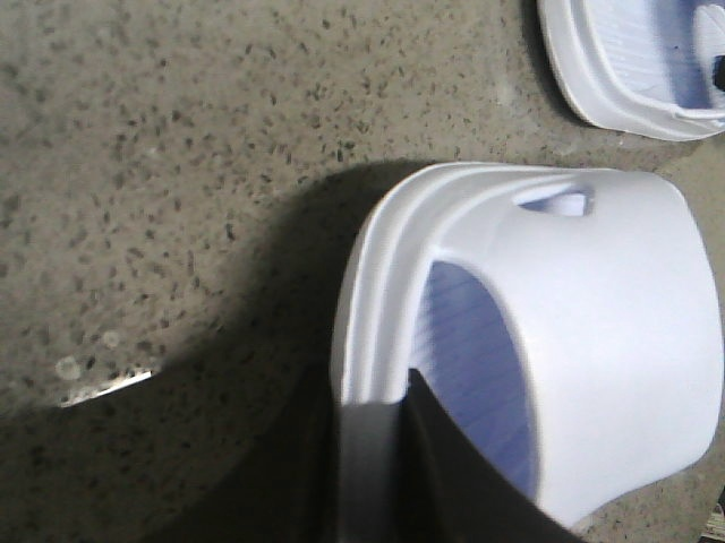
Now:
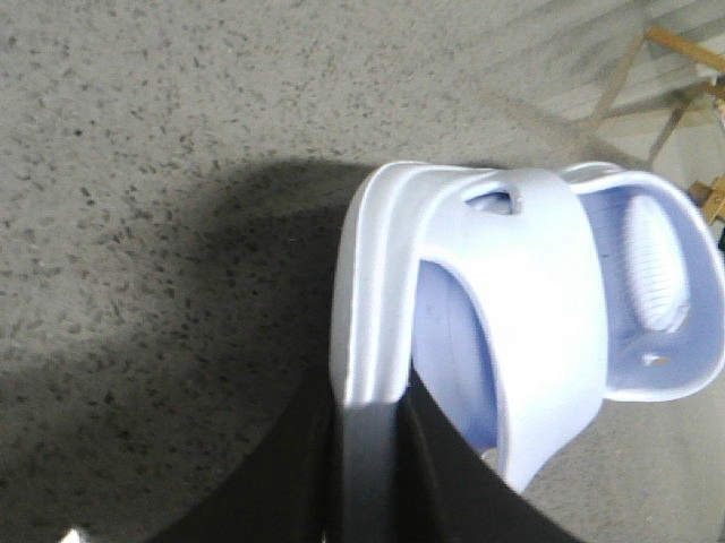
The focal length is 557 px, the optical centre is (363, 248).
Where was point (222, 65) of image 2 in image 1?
out of view
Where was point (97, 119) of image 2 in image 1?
out of view
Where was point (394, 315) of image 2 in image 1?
moved
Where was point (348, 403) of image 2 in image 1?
moved
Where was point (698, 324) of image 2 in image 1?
out of view
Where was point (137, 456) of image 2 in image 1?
[29, 101]
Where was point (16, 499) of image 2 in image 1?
out of view
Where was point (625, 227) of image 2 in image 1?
out of view
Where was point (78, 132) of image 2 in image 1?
out of view
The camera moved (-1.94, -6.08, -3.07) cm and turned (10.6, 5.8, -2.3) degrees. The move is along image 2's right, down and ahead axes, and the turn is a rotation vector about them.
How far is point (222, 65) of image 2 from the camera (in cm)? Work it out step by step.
Same point in image 1: out of view, so can't triangulate
Depth: about 18.0 cm
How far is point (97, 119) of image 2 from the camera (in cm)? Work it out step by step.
Same point in image 1: out of view, so can't triangulate
Depth: about 14.4 cm
